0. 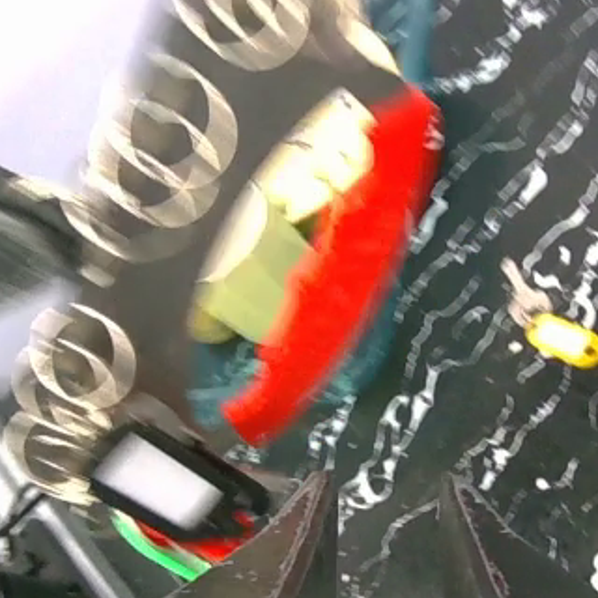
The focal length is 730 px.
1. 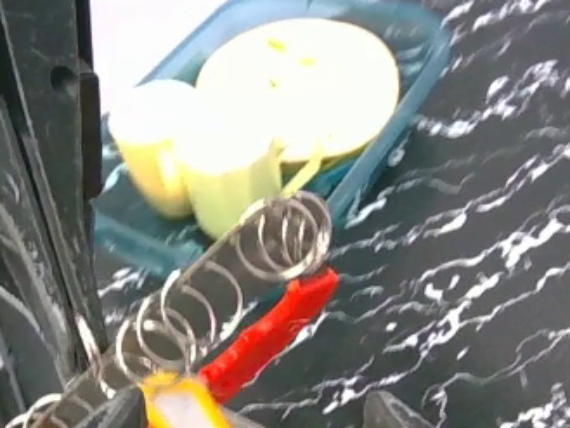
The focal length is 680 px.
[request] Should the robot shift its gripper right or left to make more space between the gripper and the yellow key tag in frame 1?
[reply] right
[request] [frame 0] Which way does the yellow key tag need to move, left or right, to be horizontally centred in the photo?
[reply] left
